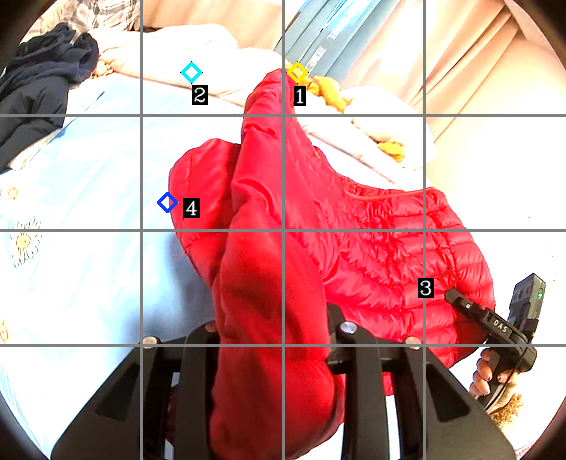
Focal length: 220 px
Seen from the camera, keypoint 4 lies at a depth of 24.6 cm.
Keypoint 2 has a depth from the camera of 43.1 cm.
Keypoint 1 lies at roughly 71.7 cm from the camera.
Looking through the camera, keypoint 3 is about 21.3 cm away.
